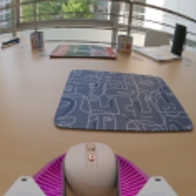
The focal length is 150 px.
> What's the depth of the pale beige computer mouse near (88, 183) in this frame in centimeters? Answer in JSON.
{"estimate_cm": 10.3}
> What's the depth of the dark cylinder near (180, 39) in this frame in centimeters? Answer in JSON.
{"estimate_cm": 76.0}
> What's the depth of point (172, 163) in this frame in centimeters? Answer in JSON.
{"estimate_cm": 20.3}
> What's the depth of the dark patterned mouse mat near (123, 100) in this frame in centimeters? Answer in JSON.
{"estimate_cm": 33.9}
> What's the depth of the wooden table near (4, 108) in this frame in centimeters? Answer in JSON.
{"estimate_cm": 28.1}
